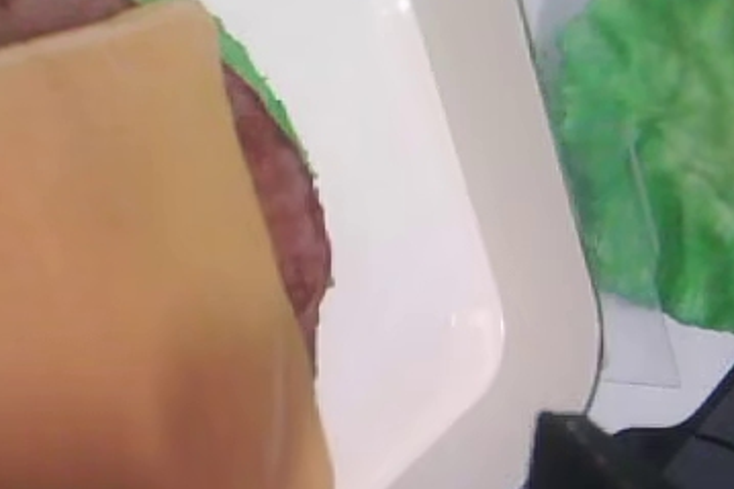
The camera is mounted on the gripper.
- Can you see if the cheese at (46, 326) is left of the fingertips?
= Yes
